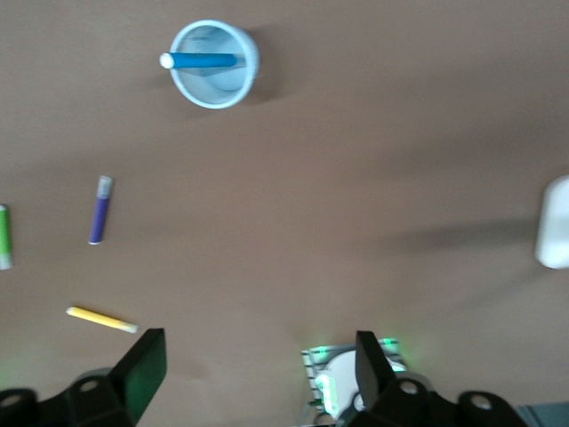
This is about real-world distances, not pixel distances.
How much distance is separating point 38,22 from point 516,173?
0.707 metres

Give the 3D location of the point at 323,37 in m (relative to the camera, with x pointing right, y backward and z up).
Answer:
(0.047, -0.445, 0.230)

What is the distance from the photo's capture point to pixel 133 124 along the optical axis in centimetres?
50.4

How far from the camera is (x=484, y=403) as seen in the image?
9.6cm

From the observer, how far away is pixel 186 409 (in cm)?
82.2

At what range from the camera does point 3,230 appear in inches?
23.04

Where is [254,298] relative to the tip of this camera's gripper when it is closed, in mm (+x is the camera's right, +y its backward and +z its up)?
(-50, -489, -99)

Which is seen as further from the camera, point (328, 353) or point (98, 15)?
point (328, 353)

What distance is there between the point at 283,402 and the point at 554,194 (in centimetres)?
68.9

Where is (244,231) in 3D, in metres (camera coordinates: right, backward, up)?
(-0.072, -0.585, -0.029)

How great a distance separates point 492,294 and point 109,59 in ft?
2.427

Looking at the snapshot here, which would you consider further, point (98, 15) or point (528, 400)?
point (528, 400)

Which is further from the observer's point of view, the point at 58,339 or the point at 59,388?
the point at 59,388

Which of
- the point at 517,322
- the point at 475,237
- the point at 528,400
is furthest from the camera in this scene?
the point at 528,400

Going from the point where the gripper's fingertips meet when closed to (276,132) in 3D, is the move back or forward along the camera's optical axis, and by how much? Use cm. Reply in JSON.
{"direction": "forward", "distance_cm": 34.1}

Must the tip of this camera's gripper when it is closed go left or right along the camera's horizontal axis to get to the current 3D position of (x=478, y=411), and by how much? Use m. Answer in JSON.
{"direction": "right", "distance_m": 0.064}

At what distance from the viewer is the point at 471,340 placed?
0.693 meters

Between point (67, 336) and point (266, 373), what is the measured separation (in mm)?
427

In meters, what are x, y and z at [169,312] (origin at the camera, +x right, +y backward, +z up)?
(-0.231, -0.676, -0.193)

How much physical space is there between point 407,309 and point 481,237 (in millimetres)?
189

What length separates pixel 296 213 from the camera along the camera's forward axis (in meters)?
0.567

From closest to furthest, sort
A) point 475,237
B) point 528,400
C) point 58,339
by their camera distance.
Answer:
point 475,237
point 58,339
point 528,400

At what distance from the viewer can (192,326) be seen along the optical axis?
0.691 meters

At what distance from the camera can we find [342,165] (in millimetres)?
526

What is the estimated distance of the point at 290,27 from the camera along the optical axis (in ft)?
1.444

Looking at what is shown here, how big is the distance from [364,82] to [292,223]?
24.4 centimetres

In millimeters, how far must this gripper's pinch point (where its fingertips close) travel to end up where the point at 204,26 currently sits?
334
